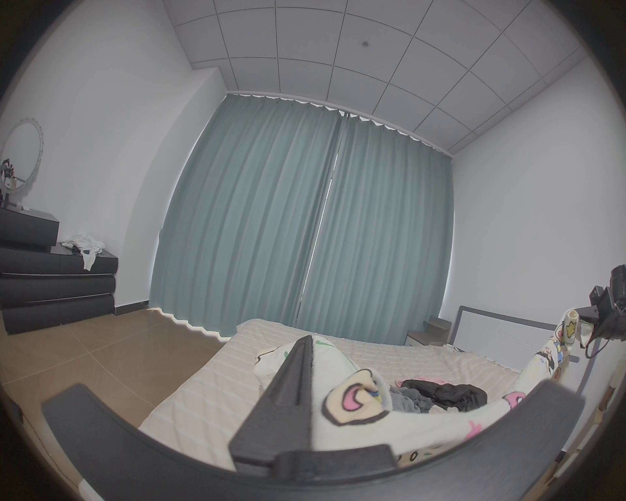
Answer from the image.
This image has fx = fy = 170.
The spot at (279, 321) lies at roughly 5 feet from the camera.
The range from the camera to the spot at (307, 261) is 5 feet.
From the spot at (307, 261) to the spot at (209, 238) it is 3 feet.
The spot at (173, 325) sits 4 feet from the camera.
The range from the camera to the spot at (342, 119) is 6 feet.
Measured from the camera, the spot at (209, 238) is 5 feet away.
The picture puts the spot at (198, 117) at a depth of 5 feet.
The camera depth at the spot at (200, 278) is 5 feet.
